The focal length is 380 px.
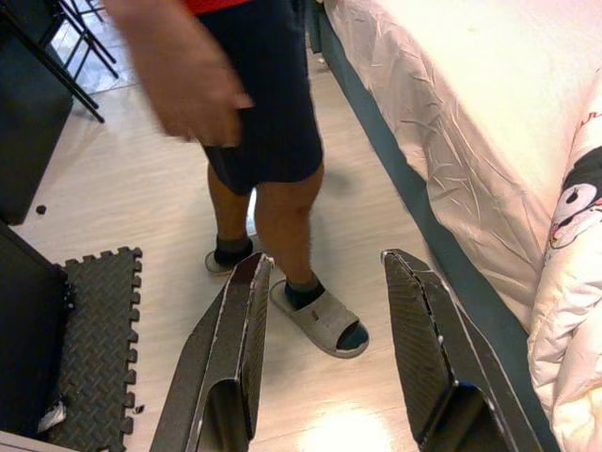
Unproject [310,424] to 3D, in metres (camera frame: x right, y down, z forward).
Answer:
(0.011, 0.398, 0.784)

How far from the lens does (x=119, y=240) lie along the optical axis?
110.0 centimetres

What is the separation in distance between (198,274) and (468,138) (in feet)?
2.33

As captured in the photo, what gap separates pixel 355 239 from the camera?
1.04 meters

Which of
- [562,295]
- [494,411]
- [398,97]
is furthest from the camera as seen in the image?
[398,97]

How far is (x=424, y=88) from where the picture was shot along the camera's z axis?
33.99 inches

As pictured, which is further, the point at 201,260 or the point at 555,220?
the point at 201,260

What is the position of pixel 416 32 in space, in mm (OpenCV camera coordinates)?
(256, -451, 892)

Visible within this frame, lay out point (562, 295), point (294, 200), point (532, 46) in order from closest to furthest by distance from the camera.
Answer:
1. point (562, 295)
2. point (294, 200)
3. point (532, 46)

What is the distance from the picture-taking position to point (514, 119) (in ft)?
2.21

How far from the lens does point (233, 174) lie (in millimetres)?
559

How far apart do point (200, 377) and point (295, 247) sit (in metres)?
0.68

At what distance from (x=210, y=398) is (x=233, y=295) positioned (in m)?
0.02

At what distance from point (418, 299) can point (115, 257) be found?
3.683 feet

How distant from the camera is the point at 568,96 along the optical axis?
68.9 cm

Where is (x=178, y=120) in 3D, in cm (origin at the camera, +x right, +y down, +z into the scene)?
(-11.8, -10.0, 35.9)

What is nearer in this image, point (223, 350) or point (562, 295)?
point (223, 350)

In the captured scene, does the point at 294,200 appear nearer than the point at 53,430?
Yes

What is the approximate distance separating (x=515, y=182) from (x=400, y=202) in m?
0.50

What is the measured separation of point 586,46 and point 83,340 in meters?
1.28

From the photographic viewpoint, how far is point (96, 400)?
0.84 meters

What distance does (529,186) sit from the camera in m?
0.61

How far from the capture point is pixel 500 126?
2.208ft
